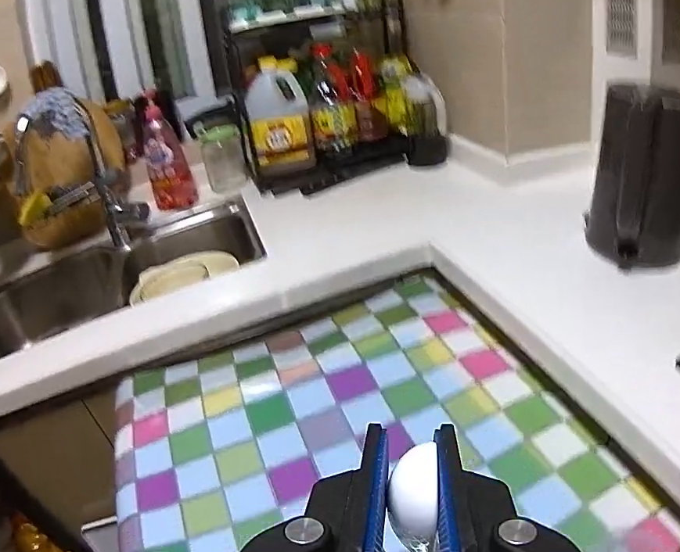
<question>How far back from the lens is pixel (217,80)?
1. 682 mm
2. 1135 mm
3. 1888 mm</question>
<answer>2</answer>
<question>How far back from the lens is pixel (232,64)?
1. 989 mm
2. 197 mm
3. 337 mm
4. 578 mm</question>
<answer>1</answer>
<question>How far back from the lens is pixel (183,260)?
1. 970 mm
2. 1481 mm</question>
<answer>1</answer>
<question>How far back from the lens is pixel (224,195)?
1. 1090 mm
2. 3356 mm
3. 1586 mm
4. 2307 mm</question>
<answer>1</answer>
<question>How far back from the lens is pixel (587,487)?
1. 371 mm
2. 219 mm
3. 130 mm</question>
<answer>1</answer>
